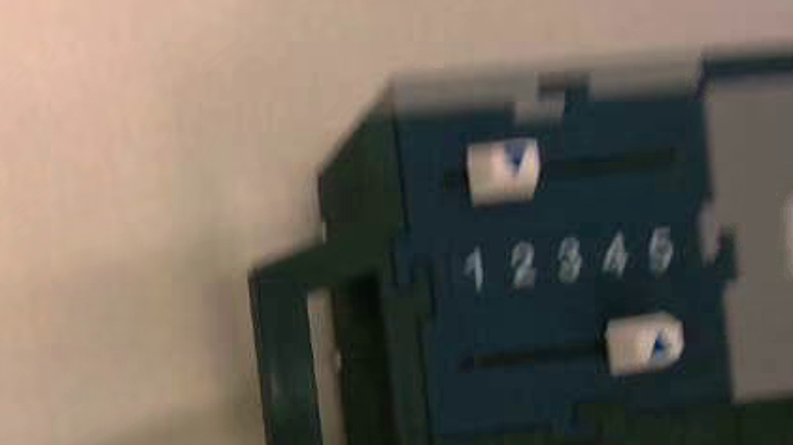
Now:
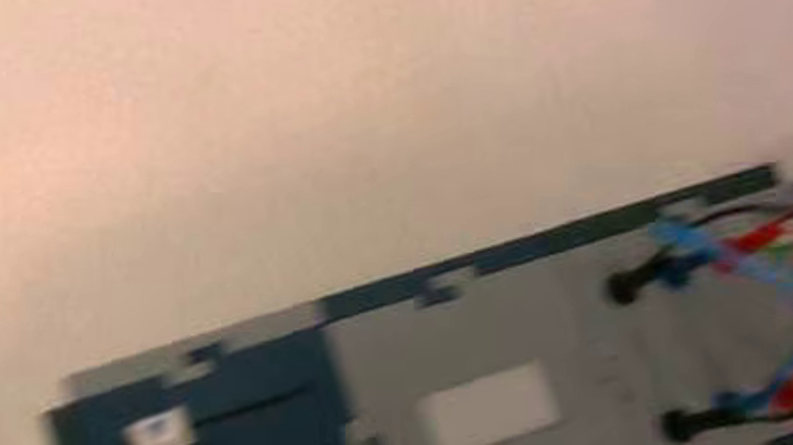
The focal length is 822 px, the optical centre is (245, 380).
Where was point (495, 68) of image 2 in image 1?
out of view
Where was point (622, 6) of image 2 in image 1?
out of view
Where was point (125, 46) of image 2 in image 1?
out of view
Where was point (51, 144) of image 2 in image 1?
out of view
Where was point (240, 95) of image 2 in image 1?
out of view
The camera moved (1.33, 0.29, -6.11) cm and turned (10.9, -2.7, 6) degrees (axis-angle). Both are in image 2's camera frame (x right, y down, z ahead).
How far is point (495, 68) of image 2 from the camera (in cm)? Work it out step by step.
Same point in image 1: out of view, so can't triangulate
Depth ≈ 42.6 cm
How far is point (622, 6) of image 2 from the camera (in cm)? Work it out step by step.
Same point in image 1: out of view, so can't triangulate
Depth ≈ 43.5 cm
